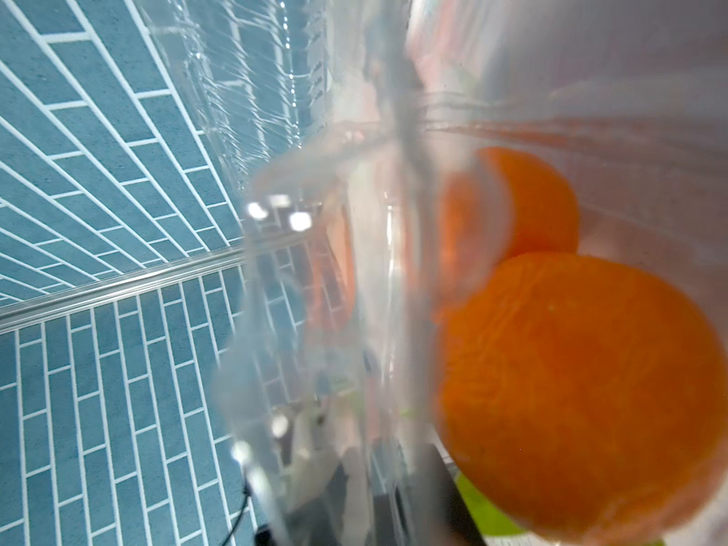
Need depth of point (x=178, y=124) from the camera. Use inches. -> 16.1 in
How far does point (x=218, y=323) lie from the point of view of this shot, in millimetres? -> 672 mm
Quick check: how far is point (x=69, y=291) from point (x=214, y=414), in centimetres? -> 35.3 cm
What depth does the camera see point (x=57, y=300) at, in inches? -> 24.5 in
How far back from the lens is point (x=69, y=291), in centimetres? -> 62.6 cm
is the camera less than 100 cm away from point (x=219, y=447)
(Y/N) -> Y
